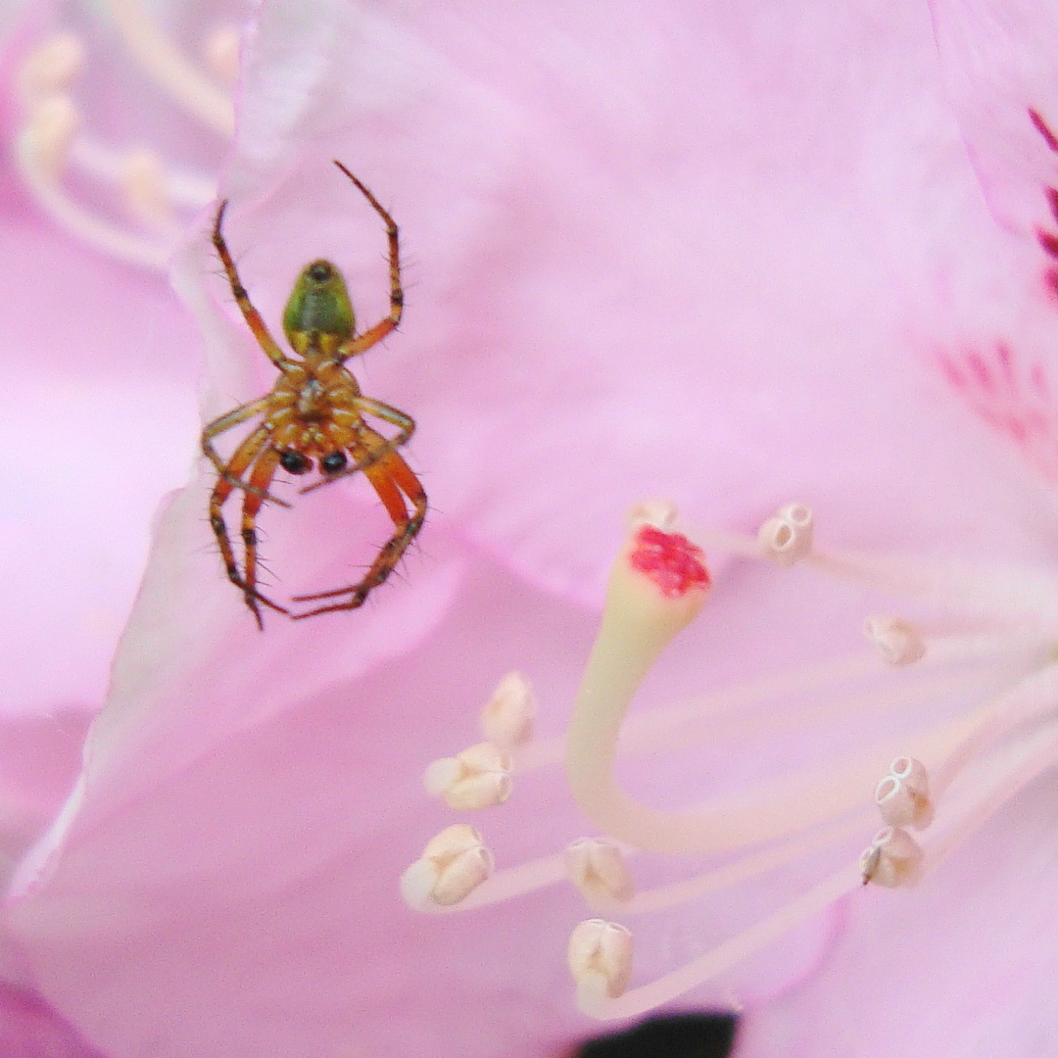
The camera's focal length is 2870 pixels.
How far away does the stamen at 902,847 sit from the point where this was shot? Answer in a sentence.

The stamen at 902,847 lies at roughly 94 mm from the camera.

Width across the small spider at 316,422, please. Answer in a sentence.

The small spider at 316,422 is approximately 7 mm in width.

Let me know the length of the small spider at 316,422. Answer in a sentence.

Based on the photo, the length of the small spider at 316,422 is estimated at 16 mm.

